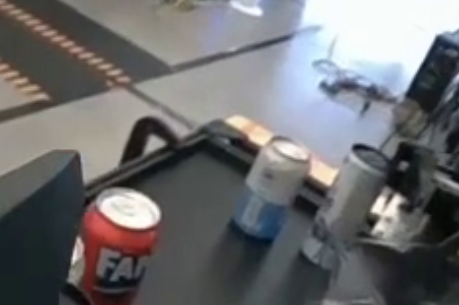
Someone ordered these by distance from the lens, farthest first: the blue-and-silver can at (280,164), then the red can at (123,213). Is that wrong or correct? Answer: correct
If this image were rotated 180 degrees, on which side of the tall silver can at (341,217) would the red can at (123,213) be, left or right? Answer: right
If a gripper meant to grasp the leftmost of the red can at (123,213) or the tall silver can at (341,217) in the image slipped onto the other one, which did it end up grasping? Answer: the tall silver can
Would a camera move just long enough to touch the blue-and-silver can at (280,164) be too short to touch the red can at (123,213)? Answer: no
